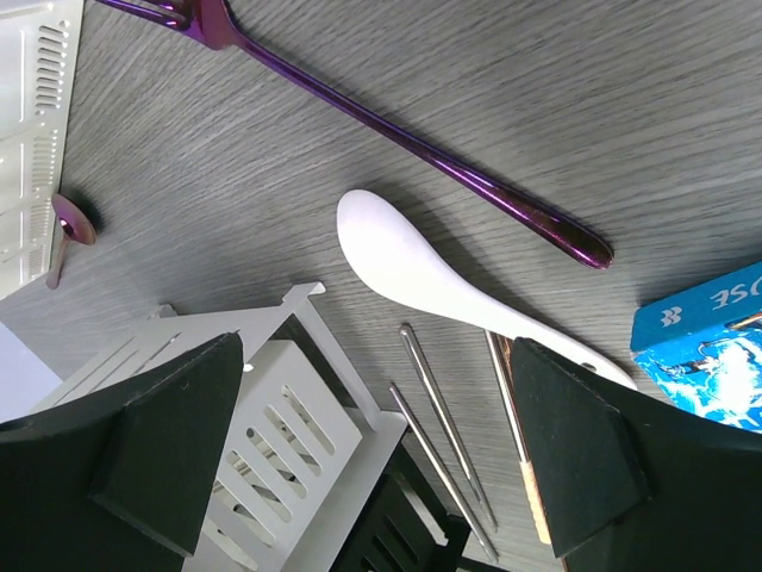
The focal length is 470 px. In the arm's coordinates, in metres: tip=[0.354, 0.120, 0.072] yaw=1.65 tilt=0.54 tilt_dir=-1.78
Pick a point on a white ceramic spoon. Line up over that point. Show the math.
White ceramic spoon: pixel (393, 259)
Where the gripper would land: (429, 272)
Gap right in the picture: about -0.015 m
Gap up in the picture: about 0.001 m
Picture right, in the arm's axes = (cos(yaw), sin(yaw)) = (cos(1.65), sin(1.65)) = (-0.079, 0.997)
Picture up, in the arm's axes = (-sin(yaw), cos(yaw)) = (-0.997, -0.079)
Move = gap right * picture right + gap up * picture up = -0.015 * (-0.079, 0.997) + 0.001 * (-0.997, -0.079) = (0.000, -0.015) m
Goal = tip + move = (0.354, 0.120) + (0.000, -0.015) = (0.354, 0.105) m
Distance to move = sqrt(0.000^2 + (-0.015)^2) = 0.015 m
Lined up already (within 0.02 m)? 0.015 < 0.02, so yes
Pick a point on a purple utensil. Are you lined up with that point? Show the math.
Purple utensil: pixel (77, 229)
Where the gripper would land: (429, 272)
Gap right in the picture: about -0.258 m
Gap up in the picture: about -0.069 m (as if seen from straight overhead; perspective puts the point's pixel above the landing spot)
Picture right, in the arm's axes = (cos(yaw), sin(yaw)) = (cos(1.65), sin(1.65)) = (-0.079, 0.997)
Picture up, in the arm's axes = (-sin(yaw), cos(yaw)) = (-0.997, -0.079)
Move = gap right * picture right + gap up * picture up = -0.258 * (-0.079, 0.997) + (-0.069) * (-0.997, -0.079) = (0.089, -0.252) m
Goal = tip + move = (0.354, 0.120) + (0.089, -0.252) = (0.443, -0.132) m
Distance to move = sqrt(0.089^2 + (-0.252)^2) = 0.267 m
Lined up (within 0.02 m)? 0.267 >= 0.02, so no
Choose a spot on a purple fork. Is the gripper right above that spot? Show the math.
Purple fork: pixel (205, 20)
Where the gripper would land: (429, 272)
Gap right in the picture: about -0.100 m
Gap up in the picture: about 0.073 m
Picture right, in the arm's axes = (cos(yaw), sin(yaw)) = (cos(1.65), sin(1.65)) = (-0.079, 0.997)
Picture up, in the arm's axes = (-sin(yaw), cos(yaw)) = (-0.997, -0.079)
Move = gap right * picture right + gap up * picture up = -0.100 * (-0.079, 0.997) + 0.073 * (-0.997, -0.079) = (-0.065, -0.105) m
Goal = tip + move = (0.354, 0.120) + (-0.065, -0.105) = (0.289, 0.015) m
Distance to move = sqrt((-0.065)^2 + (-0.105)^2) = 0.123 m
Lined up (within 0.02 m)? 0.123 >= 0.02, so no
